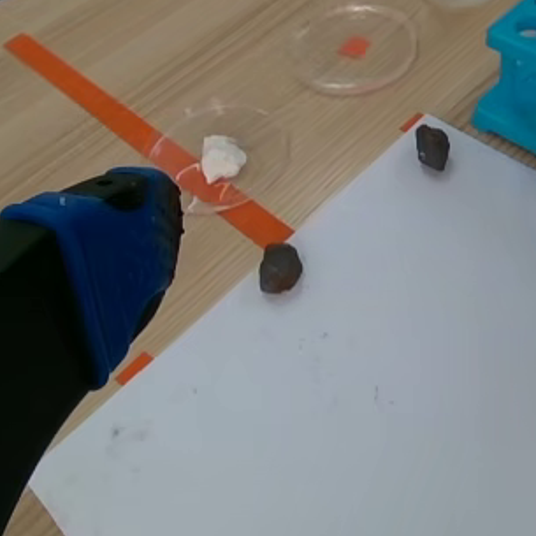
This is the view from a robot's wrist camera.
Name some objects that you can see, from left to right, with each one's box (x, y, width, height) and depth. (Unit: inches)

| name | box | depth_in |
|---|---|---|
| orange tape strip | [5, 33, 288, 215] | 15.7 |
| clear petri dish | [148, 104, 142, 110] | 17.4 |
| dark brown stone | [258, 244, 44, 49] | 14.0 |
| clear petri dish | [288, 4, 128, 91] | 19.3 |
| orange tape strip | [339, 35, 32, 25] | 19.3 |
| dark brown stone | [416, 125, 34, 47] | 15.8 |

